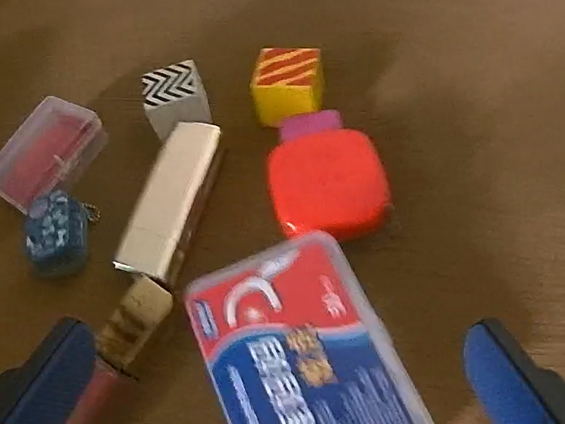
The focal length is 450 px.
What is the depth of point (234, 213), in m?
0.245
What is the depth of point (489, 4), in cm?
32.5
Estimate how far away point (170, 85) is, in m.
0.250
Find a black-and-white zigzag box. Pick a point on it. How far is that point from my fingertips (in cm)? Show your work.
Where the fingertips would meet: at (288, 302), depth ~ 12.9 cm
Black-and-white zigzag box: at (174, 91), depth ~ 24.8 cm
Ahead = object depth - fingertip depth = 24.8 - 12.9 = 11.9 cm
Right of the fingertips ~ -6.4 cm
Down from the fingertips ~ -8.7 cm
Straight-line distance = sqrt(ahead**2 + right**2 + down**2) = sqrt(11.9**2 + (-6.4)**2 + (-8.7)**2) = 16.1 cm
